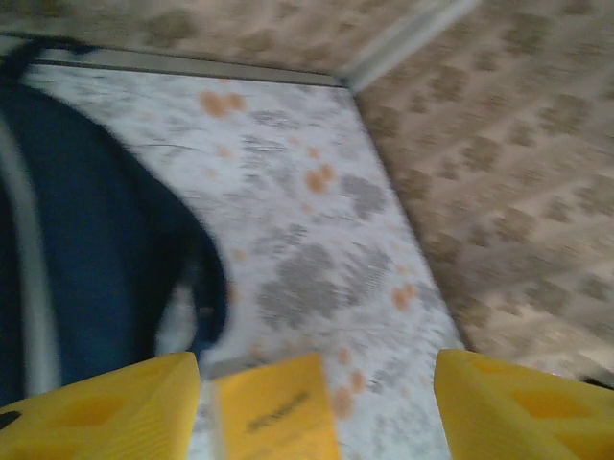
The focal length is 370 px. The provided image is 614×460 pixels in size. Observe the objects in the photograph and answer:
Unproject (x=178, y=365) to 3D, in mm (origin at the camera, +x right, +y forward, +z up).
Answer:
(-29, 82, -30)

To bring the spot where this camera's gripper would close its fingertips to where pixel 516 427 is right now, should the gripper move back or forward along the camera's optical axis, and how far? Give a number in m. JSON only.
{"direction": "back", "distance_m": 0.036}

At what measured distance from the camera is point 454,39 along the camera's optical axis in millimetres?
651

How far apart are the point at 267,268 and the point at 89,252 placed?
231mm

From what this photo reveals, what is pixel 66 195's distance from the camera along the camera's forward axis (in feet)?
0.775

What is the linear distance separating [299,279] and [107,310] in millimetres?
273

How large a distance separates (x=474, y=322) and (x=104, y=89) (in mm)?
734

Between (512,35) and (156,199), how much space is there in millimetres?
616

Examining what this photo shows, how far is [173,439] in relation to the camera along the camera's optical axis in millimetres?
78

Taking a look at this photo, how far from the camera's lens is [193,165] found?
422 mm

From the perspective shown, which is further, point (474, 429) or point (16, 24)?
point (16, 24)

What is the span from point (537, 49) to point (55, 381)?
0.726 meters

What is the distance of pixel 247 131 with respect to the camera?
50.3 centimetres

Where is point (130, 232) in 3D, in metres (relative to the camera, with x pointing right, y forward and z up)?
(-0.126, 0.262, -0.001)

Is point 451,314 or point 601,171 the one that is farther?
point 451,314

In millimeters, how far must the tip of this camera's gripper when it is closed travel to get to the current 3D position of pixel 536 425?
49

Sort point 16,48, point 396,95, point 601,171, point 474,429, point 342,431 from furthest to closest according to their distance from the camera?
point 396,95 > point 601,171 > point 342,431 > point 16,48 > point 474,429

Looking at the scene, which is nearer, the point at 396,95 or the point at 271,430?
the point at 271,430

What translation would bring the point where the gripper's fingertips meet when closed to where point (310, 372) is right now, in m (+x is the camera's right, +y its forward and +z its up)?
(-0.002, 0.324, -0.124)

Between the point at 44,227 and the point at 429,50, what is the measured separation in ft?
2.231

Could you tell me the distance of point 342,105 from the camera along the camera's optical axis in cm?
70.3

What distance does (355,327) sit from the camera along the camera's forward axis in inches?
20.44

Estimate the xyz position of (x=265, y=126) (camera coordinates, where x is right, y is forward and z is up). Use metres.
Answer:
(-0.064, 0.529, 0.147)

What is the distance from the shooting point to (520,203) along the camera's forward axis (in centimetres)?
64.8

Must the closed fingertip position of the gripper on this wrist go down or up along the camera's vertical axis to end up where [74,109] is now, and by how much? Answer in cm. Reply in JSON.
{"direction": "up", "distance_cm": 12.9}

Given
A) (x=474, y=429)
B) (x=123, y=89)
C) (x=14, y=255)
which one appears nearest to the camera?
(x=474, y=429)

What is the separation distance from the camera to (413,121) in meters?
0.732
